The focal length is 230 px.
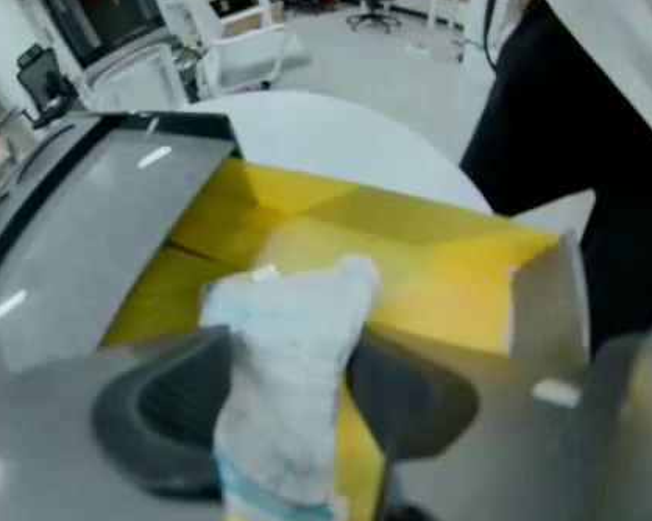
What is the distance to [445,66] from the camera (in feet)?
5.151

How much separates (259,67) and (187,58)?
3.109 feet

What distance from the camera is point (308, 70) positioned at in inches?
58.35

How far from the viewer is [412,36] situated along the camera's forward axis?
1.839 m

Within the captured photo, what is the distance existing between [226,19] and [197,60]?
0.535 metres

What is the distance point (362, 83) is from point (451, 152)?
845 mm

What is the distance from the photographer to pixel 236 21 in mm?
764

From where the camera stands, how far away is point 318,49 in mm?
1657

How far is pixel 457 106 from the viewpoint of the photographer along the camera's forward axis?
1334 millimetres

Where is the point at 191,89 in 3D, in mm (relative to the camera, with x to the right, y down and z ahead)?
(-921, -1167, 1173)

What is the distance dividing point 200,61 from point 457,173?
1579 mm

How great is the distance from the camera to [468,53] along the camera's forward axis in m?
1.413

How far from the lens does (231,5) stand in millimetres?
1279

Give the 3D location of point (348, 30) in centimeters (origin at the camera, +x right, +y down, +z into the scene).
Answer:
(36.9, -254.3, 188.2)

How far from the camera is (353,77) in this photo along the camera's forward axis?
144.7cm

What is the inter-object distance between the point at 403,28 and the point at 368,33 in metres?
0.538

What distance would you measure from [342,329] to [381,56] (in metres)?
2.395

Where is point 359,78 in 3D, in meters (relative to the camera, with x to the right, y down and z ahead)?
(0.301, -1.335, 1.435)
